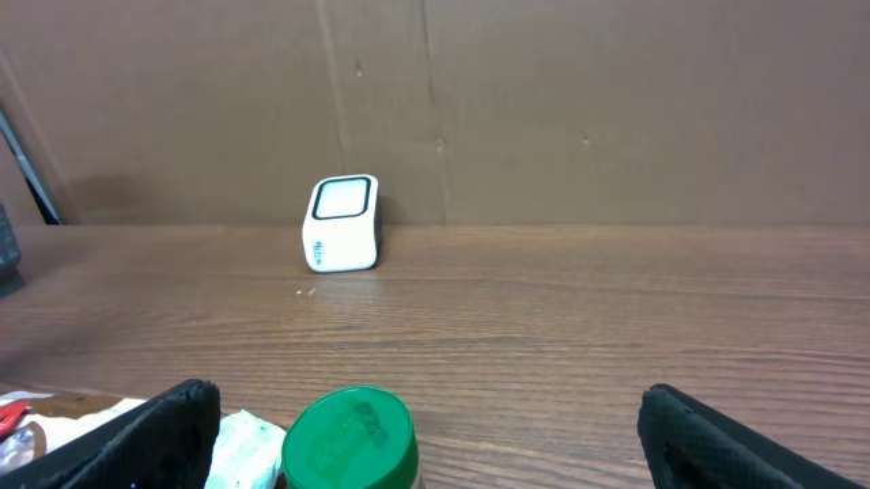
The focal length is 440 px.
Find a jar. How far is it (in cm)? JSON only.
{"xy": [348, 450], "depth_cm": 21.2}
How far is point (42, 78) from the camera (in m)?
0.753
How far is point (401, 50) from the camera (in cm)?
56.8
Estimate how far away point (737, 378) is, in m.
0.329
